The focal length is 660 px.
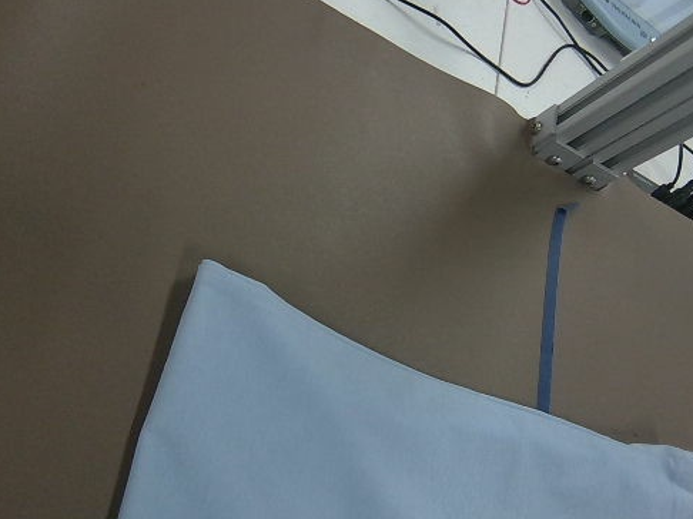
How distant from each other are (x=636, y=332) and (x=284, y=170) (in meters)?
0.272

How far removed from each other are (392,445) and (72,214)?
0.190 metres

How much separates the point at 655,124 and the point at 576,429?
194 mm

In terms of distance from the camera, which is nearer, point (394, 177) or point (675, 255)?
point (394, 177)

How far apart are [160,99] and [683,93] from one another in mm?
295

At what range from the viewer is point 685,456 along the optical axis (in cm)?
43.6

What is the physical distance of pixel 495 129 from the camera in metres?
0.455

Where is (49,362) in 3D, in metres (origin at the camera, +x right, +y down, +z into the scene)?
(-0.123, 0.043, 0.278)

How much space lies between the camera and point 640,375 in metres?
0.445

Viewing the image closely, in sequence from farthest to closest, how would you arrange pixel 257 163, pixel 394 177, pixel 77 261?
pixel 394 177, pixel 257 163, pixel 77 261

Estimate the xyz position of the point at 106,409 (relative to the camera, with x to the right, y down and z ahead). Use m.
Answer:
(-0.101, 0.063, 0.282)

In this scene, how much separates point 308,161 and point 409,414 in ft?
0.488

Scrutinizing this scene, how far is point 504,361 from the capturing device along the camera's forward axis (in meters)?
0.393

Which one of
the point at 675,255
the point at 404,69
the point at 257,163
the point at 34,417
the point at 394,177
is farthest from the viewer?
the point at 675,255

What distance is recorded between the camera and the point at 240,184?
34.8 cm

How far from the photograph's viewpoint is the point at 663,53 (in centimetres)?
37.8

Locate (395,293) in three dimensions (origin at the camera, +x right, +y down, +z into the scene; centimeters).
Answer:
(2.8, 1.9, 37.2)

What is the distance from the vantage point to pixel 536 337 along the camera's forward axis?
1.351 ft

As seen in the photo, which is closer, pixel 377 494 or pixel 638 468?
pixel 377 494

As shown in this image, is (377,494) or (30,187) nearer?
(30,187)

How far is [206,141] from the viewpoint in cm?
34.6

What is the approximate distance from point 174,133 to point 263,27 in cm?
9.5

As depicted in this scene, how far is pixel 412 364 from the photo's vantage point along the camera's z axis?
362 millimetres
